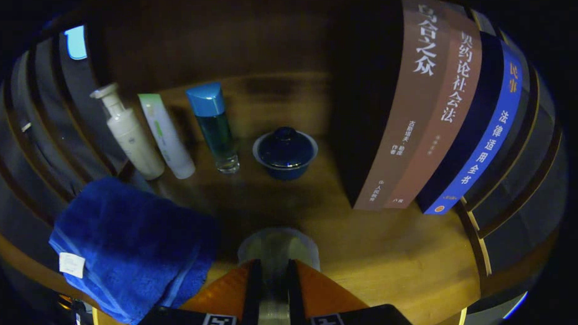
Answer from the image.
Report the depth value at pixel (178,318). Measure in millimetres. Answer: 43 mm
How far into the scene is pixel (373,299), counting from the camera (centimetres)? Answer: 13.6 cm
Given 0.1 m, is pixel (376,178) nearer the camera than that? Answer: No
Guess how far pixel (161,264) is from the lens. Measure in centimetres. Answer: 11.6 cm
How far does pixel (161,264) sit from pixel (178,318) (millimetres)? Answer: 96 mm
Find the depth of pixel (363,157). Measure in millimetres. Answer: 192 mm
